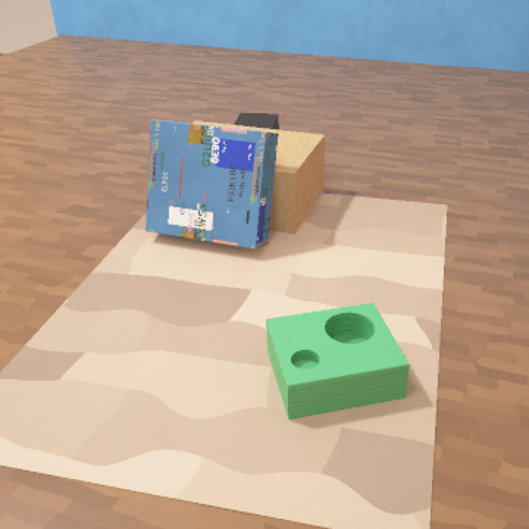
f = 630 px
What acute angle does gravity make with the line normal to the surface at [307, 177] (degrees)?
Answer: Approx. 90°.
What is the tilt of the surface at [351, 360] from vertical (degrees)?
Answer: Approx. 90°.
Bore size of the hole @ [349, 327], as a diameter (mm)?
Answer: Approx. 33 mm.
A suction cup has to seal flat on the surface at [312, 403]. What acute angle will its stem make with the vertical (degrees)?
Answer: Approx. 90°.
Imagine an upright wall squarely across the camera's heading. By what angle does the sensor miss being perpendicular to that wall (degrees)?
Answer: Approx. 58°.
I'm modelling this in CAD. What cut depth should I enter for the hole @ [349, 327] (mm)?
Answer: Approx. 19 mm.
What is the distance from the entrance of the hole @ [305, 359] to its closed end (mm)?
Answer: Approx. 8 mm.
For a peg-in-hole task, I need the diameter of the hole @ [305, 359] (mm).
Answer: Approx. 18 mm.
